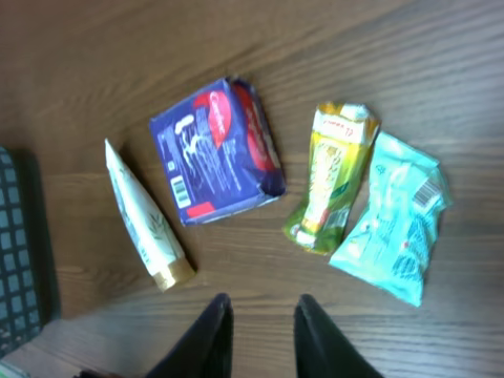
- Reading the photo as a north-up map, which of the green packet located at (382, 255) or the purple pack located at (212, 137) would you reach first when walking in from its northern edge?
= the purple pack
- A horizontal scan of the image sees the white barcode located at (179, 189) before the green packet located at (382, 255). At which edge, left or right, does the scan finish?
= right
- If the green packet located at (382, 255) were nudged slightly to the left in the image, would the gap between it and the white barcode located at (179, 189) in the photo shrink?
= yes
